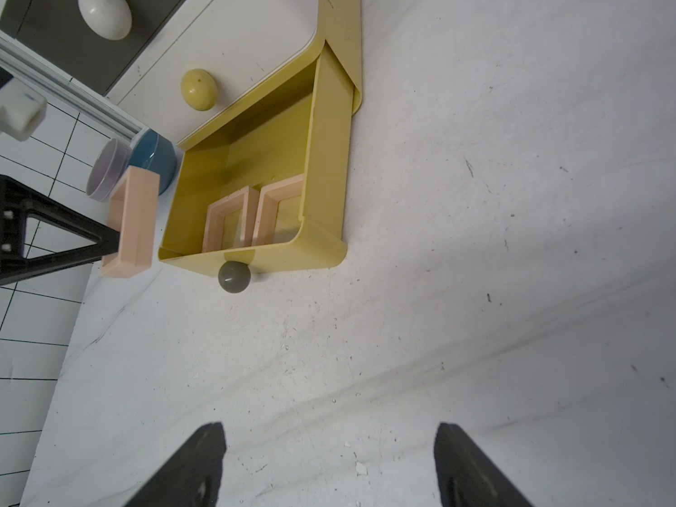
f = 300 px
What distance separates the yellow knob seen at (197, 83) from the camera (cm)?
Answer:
24.3
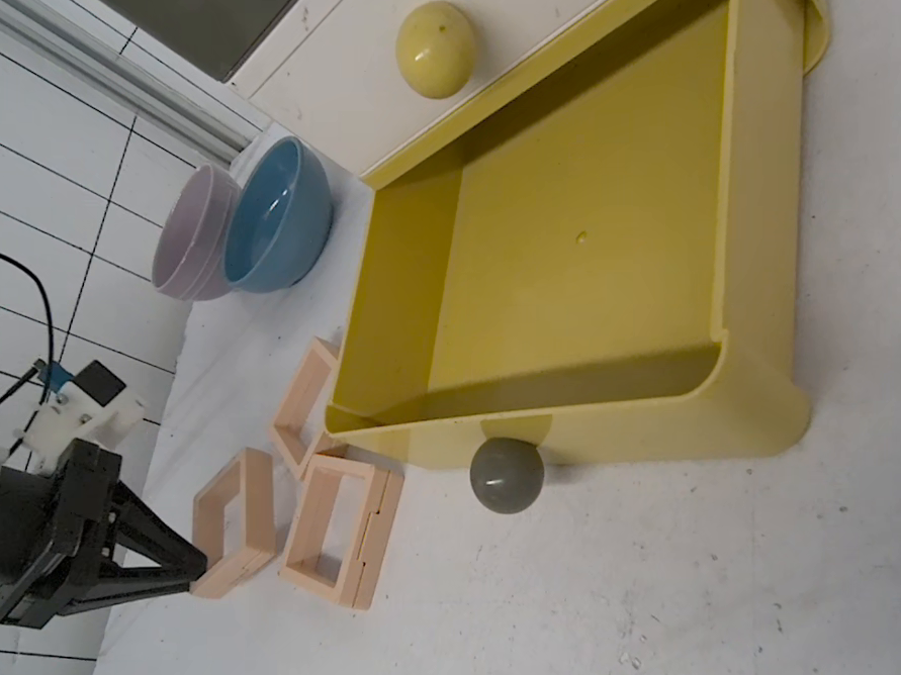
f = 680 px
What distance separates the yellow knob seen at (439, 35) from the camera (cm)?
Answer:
23.3
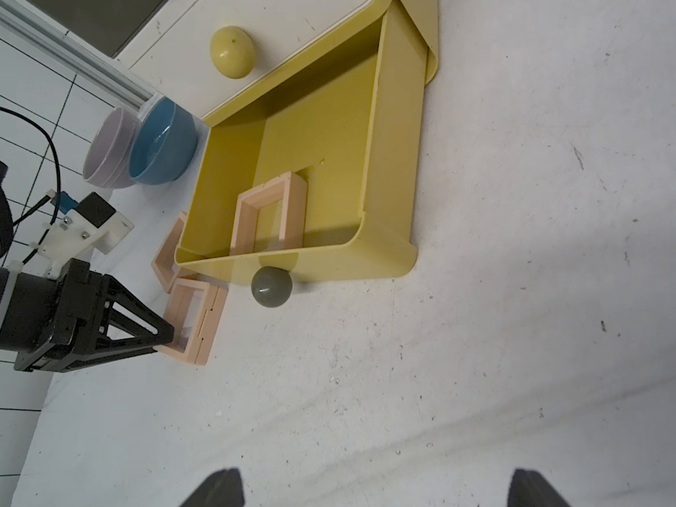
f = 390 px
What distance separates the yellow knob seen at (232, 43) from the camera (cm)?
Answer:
24.8
